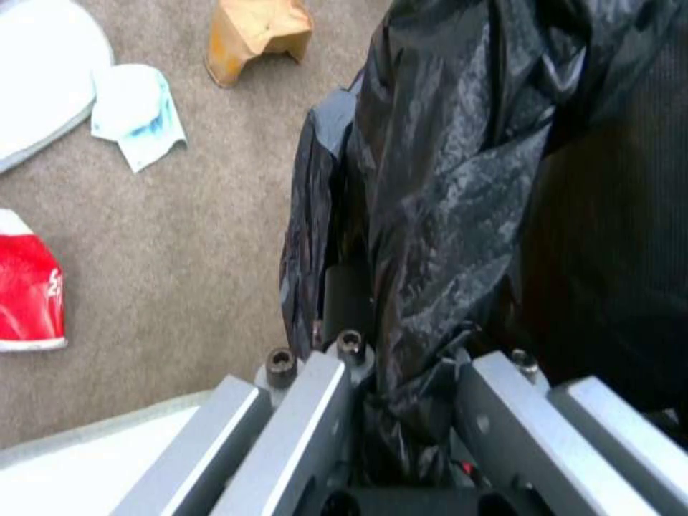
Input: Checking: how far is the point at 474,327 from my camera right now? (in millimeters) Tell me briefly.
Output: Approximately 88 millimetres.
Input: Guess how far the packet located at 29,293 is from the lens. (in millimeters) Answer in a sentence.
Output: I'd say 325 millimetres.
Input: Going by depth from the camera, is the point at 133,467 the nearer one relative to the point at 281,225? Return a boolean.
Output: True
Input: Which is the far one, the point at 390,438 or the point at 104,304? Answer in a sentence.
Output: The point at 104,304 is the farther one.
